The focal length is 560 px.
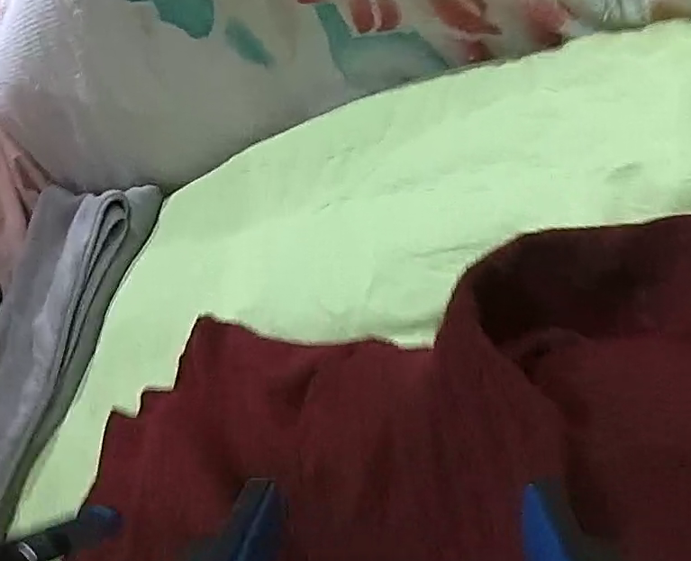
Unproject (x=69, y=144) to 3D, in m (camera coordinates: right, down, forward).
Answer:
(-0.364, -0.187, 0.652)

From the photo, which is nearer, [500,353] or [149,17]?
[500,353]

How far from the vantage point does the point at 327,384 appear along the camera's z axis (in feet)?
0.830

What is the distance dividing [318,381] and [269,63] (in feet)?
1.017

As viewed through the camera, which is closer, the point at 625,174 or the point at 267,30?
the point at 625,174

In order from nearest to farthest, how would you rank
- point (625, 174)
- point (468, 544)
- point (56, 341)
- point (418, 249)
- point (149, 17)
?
point (468, 544) < point (625, 174) < point (418, 249) < point (149, 17) < point (56, 341)

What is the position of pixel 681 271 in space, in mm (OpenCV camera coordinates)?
(124, -6, 179)

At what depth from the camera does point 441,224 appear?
0.999ft

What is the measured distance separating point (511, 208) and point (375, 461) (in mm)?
150

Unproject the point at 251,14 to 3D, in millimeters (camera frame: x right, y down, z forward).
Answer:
(-80, -220, 415)

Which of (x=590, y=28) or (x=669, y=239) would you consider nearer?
(x=669, y=239)

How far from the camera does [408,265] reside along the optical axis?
0.305 meters

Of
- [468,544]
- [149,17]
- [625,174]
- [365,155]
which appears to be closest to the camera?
[468,544]

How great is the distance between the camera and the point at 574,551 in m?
0.081

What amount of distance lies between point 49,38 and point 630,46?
0.559 meters

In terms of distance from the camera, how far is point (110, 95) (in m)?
0.547

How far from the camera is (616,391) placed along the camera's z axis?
172 mm

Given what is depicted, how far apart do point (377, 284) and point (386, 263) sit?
0.045 ft

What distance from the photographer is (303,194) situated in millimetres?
423

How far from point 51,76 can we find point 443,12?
0.458m

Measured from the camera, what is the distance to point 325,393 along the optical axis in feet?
0.815

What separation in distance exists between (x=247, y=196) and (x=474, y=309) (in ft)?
1.053

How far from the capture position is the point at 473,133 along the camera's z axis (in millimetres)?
330
